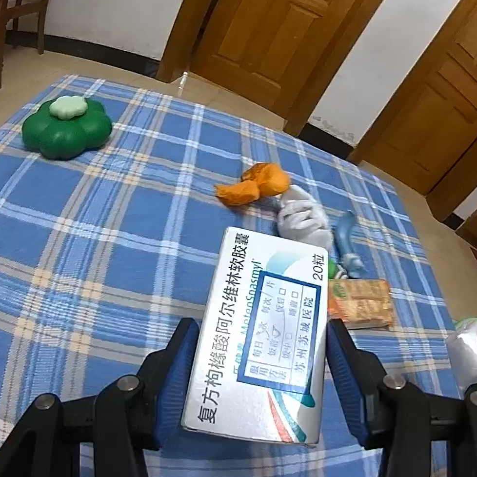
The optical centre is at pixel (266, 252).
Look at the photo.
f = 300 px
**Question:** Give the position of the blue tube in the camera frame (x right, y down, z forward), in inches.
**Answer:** (3.1, 0.4, 11.1)

